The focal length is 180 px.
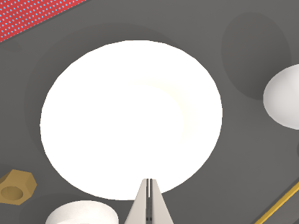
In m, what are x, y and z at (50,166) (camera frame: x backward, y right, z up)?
(-0.193, -0.112, -0.061)

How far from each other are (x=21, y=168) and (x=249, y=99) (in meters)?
0.270

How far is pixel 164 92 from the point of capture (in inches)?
7.11

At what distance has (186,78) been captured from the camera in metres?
0.171

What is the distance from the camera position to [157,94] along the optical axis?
7.08 inches

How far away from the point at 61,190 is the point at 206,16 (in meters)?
0.248

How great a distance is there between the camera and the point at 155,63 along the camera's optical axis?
0.159 meters

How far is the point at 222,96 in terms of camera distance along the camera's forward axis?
0.660 feet

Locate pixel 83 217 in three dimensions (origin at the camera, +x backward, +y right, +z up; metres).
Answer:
(-0.204, -0.079, -0.126)

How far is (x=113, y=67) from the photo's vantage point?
153 mm

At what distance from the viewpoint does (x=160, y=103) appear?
0.185m

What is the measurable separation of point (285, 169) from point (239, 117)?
0.145 m

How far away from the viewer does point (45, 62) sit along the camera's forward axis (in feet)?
0.494

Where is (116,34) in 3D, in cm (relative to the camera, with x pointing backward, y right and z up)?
(-15.3, -2.9, 6.8)

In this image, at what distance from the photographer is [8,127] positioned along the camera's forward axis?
0.167 m

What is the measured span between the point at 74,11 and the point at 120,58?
5.0 centimetres
